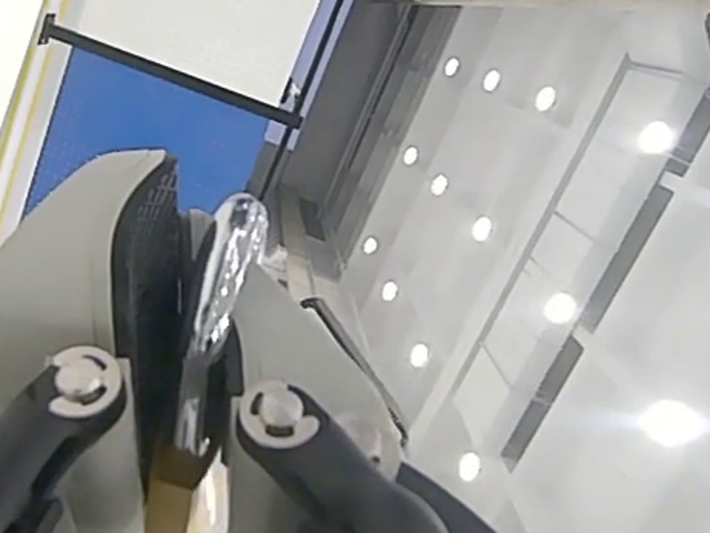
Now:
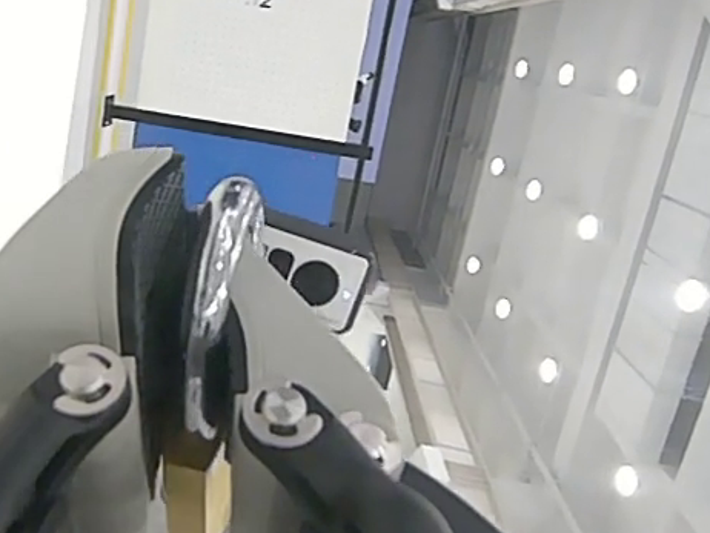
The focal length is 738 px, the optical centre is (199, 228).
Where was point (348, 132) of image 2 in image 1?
[281, 98]
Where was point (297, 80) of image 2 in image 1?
[242, 36]
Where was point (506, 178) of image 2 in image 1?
[416, 169]
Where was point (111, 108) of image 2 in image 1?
[50, 27]
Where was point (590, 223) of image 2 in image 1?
[484, 225]
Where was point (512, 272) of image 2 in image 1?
[404, 258]
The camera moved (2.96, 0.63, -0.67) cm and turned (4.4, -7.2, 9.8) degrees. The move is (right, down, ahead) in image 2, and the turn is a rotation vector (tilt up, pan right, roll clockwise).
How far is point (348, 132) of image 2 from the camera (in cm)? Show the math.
In image 1: (281, 98)
Lens distortion: small
Corrected for the turn = (281, 98) rotated by (-4.4, 7.2, -9.8) degrees = (356, 133)
Disparity in x = 356 - 348 = 8 px, too small to triangulate
Estimated depth ~ 311.8 cm
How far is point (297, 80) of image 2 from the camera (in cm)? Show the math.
In image 1: (242, 36)
Lens distortion: small
Corrected for the turn = (242, 36) rotated by (-4.4, 7.2, -9.8) degrees = (306, 81)
Disparity in x = 306 - 297 = 9 px, too small to triangulate
Estimated depth ~ 308.4 cm
